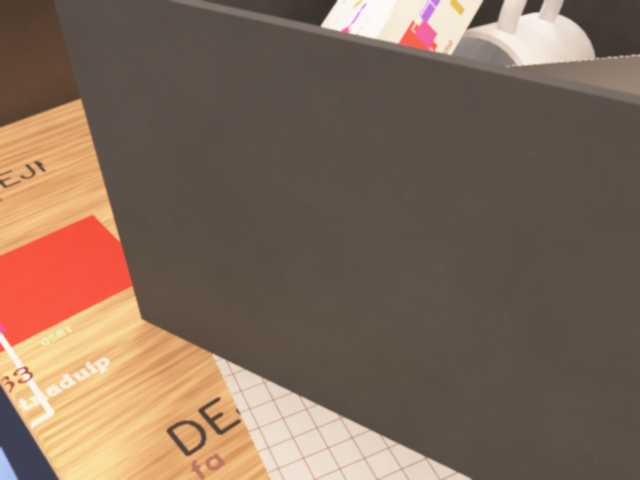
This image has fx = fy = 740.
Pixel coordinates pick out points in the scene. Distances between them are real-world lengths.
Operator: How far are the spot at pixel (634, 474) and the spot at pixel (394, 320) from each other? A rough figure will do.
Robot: ~12 cm.
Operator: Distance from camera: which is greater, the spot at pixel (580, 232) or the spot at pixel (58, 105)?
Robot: The spot at pixel (58, 105).
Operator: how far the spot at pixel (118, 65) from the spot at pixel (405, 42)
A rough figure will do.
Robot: ~13 cm.
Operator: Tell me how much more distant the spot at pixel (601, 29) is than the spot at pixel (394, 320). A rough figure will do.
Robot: ~13 cm.
